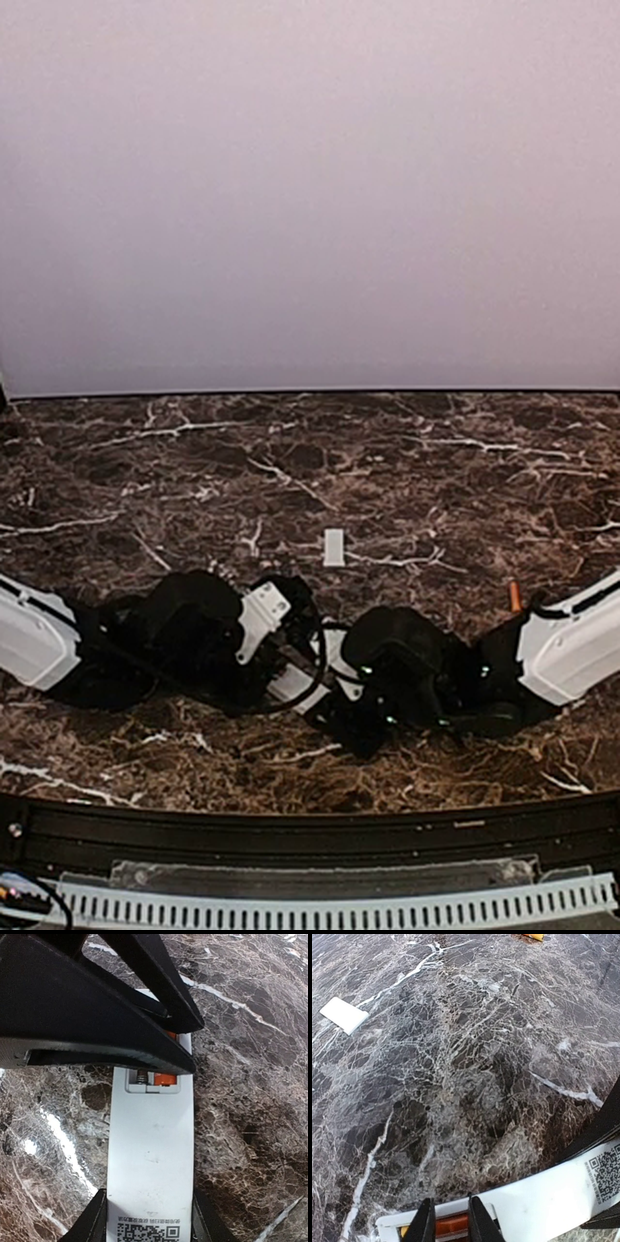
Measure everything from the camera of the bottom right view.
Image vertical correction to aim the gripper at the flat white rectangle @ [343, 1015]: up
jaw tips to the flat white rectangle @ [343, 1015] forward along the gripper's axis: 133 mm
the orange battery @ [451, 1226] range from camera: 88 mm
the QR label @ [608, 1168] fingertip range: 85 mm
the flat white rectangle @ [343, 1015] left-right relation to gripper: left
